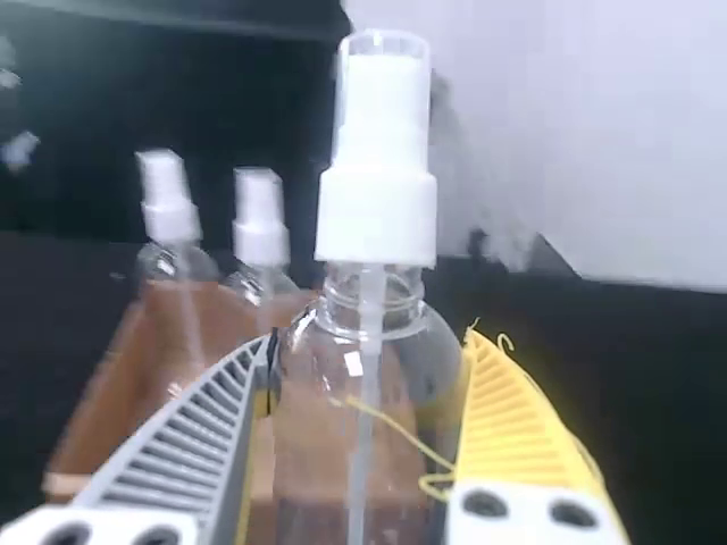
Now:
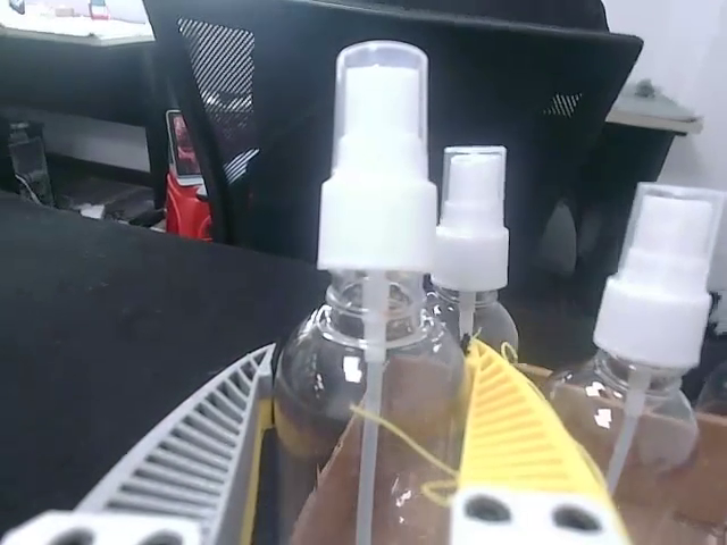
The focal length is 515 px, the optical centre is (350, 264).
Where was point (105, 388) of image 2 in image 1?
out of view
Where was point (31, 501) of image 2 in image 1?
out of view
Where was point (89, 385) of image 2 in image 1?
out of view
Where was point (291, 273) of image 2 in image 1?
[92, 276]
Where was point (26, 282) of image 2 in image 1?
out of view
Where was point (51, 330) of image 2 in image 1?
out of view
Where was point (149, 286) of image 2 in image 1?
out of view
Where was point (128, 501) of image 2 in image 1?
on the gripper
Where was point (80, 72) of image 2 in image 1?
out of view
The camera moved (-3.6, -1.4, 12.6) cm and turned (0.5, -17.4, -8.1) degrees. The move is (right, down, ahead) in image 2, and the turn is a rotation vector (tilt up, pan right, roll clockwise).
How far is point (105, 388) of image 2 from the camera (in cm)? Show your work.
In image 1: out of view, so can't triangulate
Depth ≈ 25.5 cm
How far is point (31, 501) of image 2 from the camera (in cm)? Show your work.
In image 1: out of view, so can't triangulate
Depth ≈ 19.9 cm
